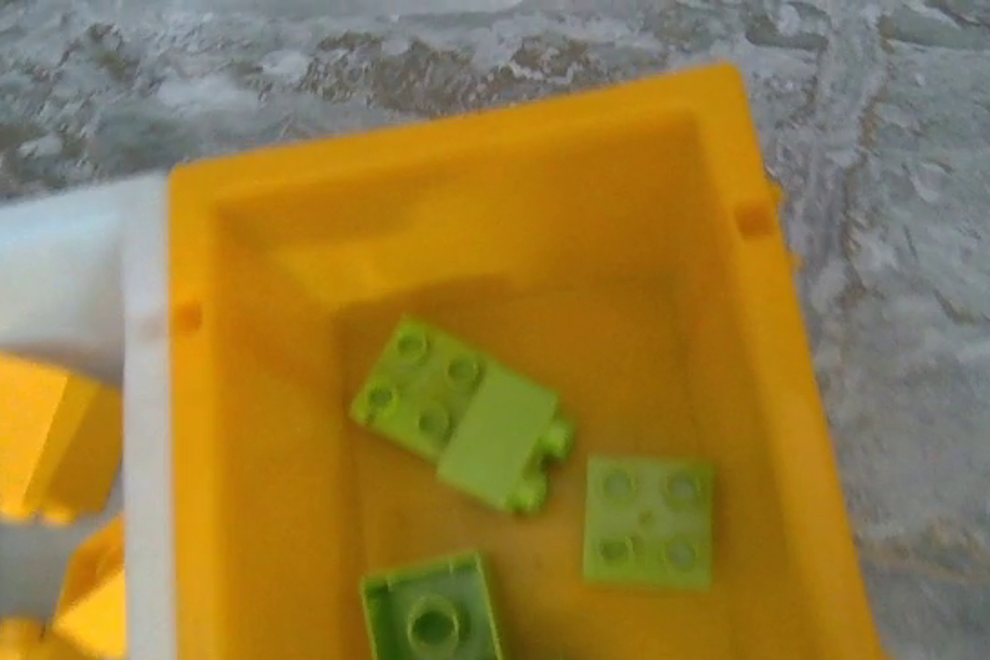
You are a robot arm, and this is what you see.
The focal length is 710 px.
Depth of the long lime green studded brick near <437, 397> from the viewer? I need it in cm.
about 18.8 cm
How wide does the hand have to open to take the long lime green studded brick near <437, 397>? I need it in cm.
about 3.1 cm
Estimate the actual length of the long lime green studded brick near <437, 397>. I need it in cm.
about 5.5 cm
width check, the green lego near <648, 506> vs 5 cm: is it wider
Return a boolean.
false
